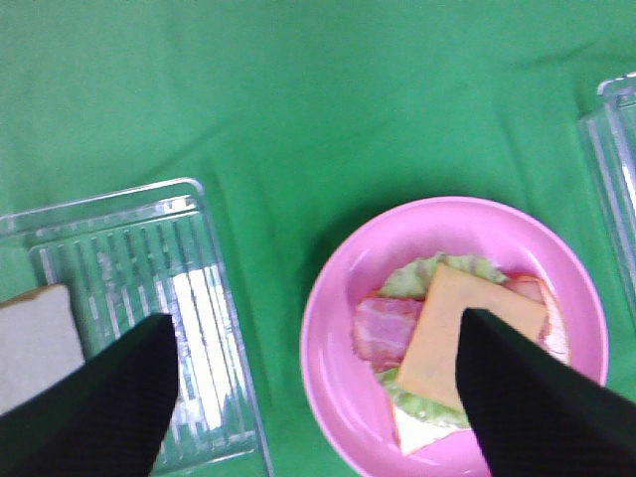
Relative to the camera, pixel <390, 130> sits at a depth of 0.36 metres.
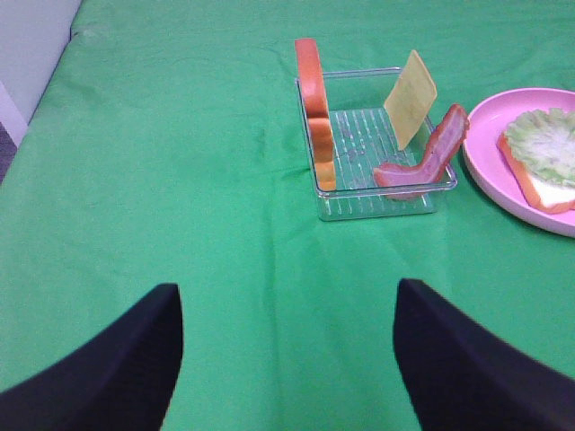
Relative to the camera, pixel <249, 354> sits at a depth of 0.36 metres.
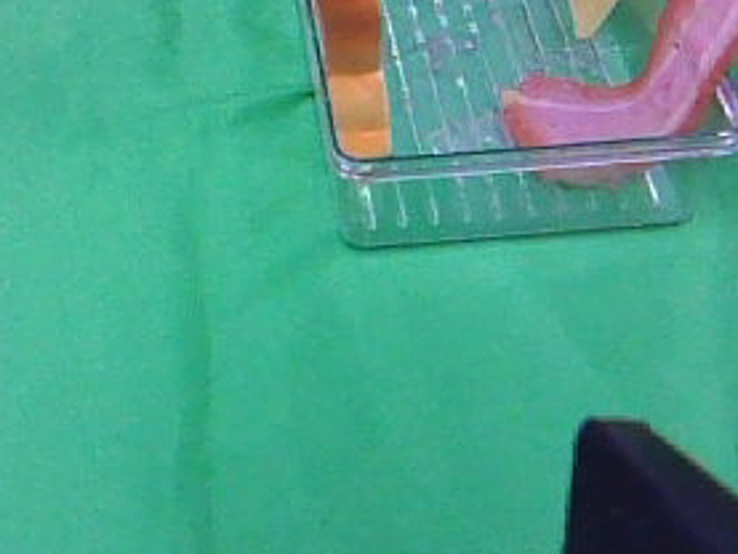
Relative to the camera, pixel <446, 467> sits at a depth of 0.40 metres.
